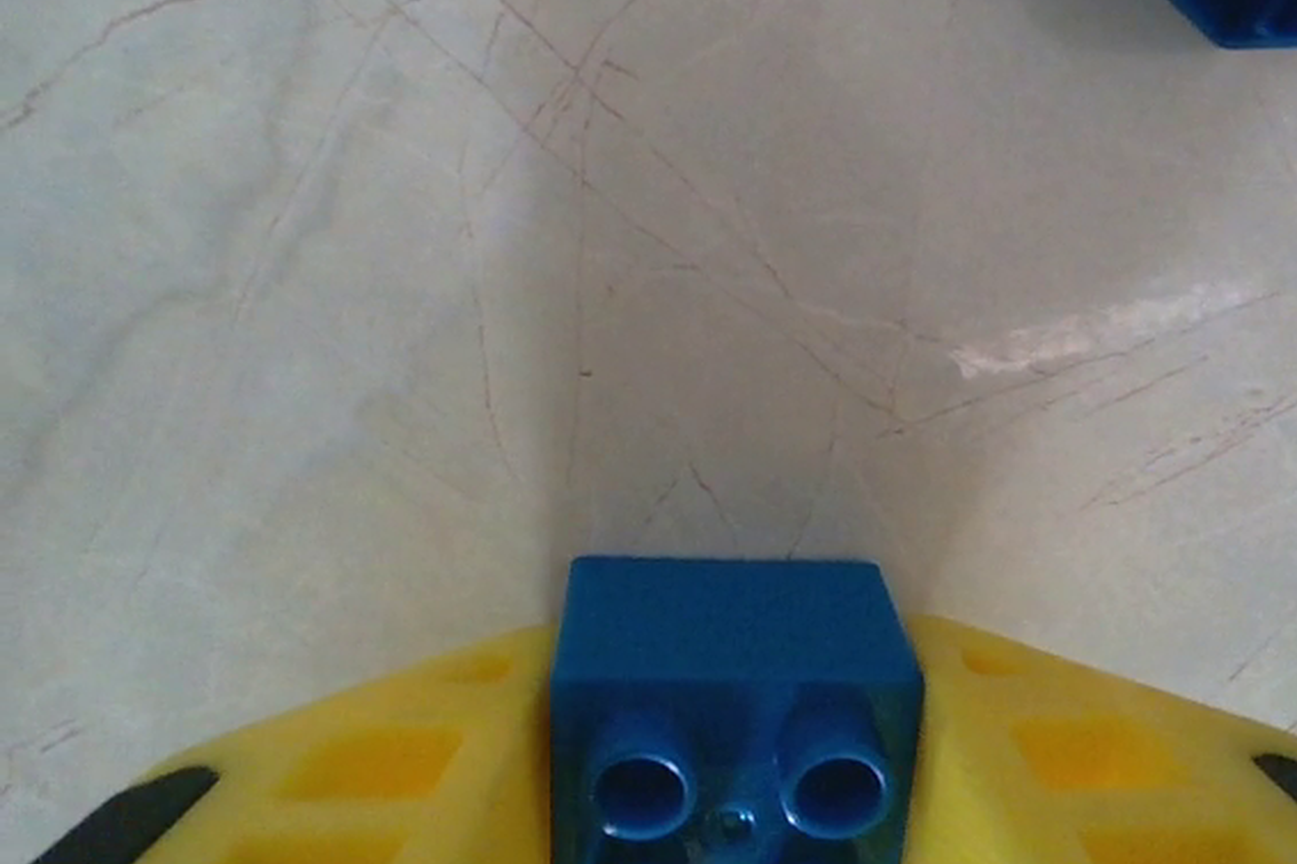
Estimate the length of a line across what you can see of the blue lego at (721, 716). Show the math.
Physical size ≈ 3.1 cm
Edges: (551, 716), (920, 716)
Size in the image = 920 − 551 = 369 px
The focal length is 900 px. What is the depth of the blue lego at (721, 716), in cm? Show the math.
Distance from the camera = focal length × physical size / size in the image = 900 × 3.1 / 369 = 7.6 cm
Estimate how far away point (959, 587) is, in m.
0.095
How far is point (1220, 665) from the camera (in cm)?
10.1
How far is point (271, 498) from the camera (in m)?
0.086
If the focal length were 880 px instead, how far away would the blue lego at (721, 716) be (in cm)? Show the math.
Distance from the camera = focal length × physical size / size in the image = 880 × 3.1 / 369 = 7.4 cm
